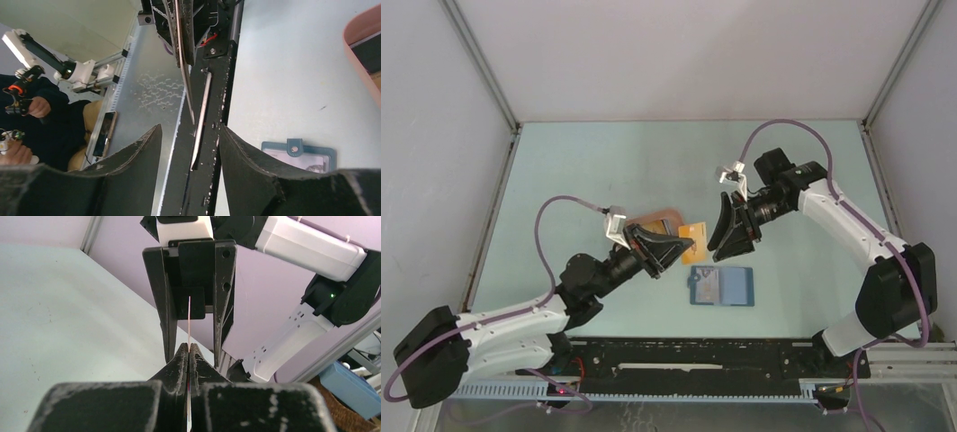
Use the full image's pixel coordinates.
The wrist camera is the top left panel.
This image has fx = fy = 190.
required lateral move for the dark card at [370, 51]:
Right.
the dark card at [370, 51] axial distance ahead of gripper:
0.159 meters.
